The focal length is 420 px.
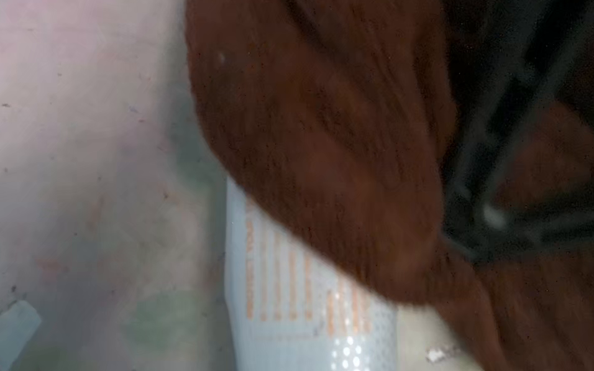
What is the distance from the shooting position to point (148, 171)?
11.4 centimetres

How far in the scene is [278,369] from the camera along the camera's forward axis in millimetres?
78

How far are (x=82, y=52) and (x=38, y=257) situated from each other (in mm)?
54

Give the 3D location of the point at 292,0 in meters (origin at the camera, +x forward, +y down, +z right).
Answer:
(0.083, -0.035, -0.001)

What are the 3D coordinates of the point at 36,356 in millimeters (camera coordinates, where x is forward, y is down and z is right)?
(110, 39, -63)

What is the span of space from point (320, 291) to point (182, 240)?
0.149 ft

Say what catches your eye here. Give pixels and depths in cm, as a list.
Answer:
- cloth [320, 22]: 7.9 cm
- toothpaste tube [307, 364]: 7.7 cm

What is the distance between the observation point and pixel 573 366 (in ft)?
0.287

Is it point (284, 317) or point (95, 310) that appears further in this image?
point (95, 310)

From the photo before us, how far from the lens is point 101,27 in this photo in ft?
0.401

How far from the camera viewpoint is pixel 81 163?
117mm

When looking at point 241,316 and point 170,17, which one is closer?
point 241,316

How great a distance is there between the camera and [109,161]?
116 millimetres

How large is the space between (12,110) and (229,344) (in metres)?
0.086

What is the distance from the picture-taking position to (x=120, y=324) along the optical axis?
0.355 feet

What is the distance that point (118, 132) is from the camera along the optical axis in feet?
0.383

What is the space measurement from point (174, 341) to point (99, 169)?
0.047 metres
